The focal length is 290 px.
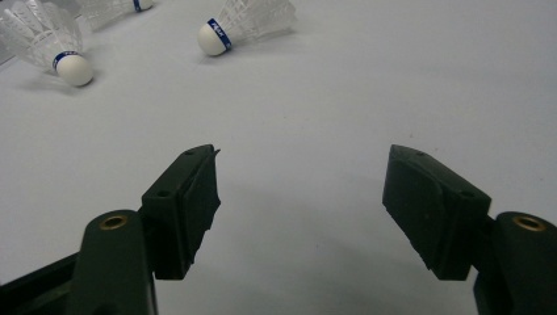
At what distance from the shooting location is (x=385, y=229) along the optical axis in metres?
0.12

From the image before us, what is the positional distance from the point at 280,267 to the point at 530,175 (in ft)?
0.40

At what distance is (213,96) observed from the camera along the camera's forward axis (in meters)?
0.21

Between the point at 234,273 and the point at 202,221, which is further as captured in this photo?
the point at 234,273

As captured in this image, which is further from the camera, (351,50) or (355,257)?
(351,50)

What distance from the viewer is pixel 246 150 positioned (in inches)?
6.67

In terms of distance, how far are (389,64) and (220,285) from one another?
0.18 metres

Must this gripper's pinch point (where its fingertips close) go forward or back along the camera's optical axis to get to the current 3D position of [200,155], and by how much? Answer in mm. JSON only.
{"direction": "back", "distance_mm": 22}

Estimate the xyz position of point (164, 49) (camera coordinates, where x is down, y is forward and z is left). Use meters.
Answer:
(-0.104, 0.272, 0.108)

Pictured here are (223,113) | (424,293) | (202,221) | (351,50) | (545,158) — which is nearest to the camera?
(202,221)

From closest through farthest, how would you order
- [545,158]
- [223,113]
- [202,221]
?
[202,221] → [545,158] → [223,113]

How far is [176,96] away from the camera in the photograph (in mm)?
218

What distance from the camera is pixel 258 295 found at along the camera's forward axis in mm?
116

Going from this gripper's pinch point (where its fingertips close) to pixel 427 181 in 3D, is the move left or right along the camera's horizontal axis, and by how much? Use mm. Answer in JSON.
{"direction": "right", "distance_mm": 31}

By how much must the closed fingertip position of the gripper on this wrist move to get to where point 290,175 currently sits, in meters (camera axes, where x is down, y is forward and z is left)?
(0.003, 0.040, 0.002)

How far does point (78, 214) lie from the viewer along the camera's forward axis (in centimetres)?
15.9

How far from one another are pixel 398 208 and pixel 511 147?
0.10 m

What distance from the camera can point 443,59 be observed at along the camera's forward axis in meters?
0.19

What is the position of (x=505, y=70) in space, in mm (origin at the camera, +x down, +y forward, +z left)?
(-55, 178, -143)

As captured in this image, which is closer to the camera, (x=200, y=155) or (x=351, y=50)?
(x=200, y=155)

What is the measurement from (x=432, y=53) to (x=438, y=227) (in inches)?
6.79

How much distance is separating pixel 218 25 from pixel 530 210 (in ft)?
0.74

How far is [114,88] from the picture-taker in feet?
0.79

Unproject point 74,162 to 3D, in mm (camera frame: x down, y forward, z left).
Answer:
(3, 188, 136)

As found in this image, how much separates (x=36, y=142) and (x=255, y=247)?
0.20 m

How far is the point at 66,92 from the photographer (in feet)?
0.82

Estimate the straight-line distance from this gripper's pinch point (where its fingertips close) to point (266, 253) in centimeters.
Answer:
4.2
